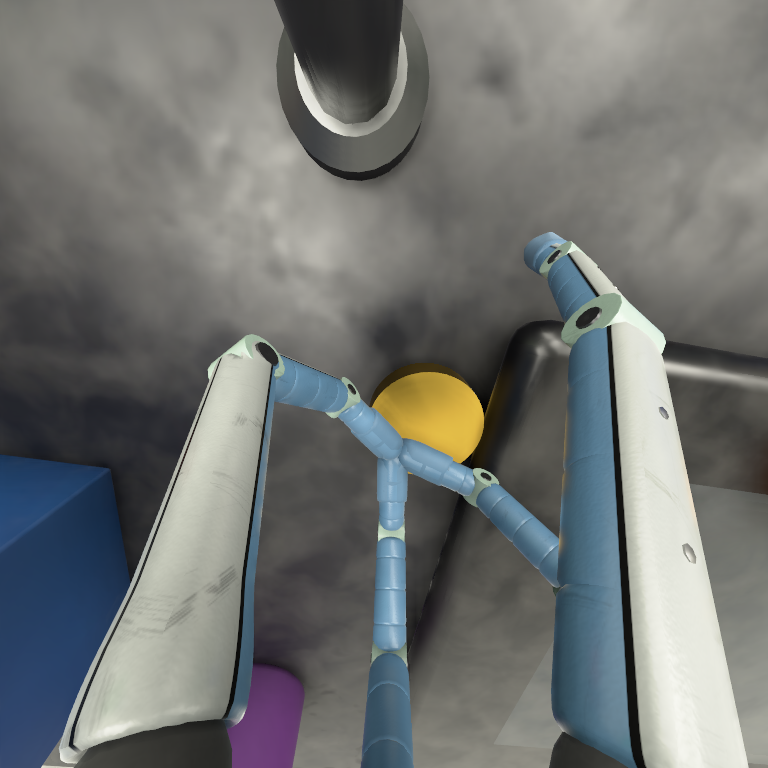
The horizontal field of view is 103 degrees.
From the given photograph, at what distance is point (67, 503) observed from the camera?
183mm

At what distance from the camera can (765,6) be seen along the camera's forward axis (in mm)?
132

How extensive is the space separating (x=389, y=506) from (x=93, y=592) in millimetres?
236

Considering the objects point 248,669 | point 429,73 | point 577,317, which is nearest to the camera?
point 248,669

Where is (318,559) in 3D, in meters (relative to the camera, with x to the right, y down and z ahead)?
(-0.053, 0.142, 0.247)

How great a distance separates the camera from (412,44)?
11.9cm

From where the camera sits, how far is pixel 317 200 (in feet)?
0.514

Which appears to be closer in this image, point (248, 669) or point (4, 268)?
point (248, 669)

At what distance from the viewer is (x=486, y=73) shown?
13.9 cm

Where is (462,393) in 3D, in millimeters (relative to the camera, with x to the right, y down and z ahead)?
(45, 5, 176)

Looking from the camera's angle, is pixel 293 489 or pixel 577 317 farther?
pixel 293 489

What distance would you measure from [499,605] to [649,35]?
32.4 centimetres

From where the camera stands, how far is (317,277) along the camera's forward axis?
17.0 centimetres

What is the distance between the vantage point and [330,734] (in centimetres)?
34.4

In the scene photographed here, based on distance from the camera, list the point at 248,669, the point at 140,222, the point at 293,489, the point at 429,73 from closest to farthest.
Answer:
the point at 248,669 < the point at 429,73 < the point at 140,222 < the point at 293,489

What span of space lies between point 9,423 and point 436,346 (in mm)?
282

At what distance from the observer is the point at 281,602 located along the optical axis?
0.868 ft

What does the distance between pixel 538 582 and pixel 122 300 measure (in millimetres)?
315

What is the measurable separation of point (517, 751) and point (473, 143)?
0.496 m

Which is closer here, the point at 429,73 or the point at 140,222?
the point at 429,73

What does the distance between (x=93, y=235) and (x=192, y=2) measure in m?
0.115

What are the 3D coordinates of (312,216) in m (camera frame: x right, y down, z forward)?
(-0.037, -0.087, 0.159)

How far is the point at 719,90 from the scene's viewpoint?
5.61 inches
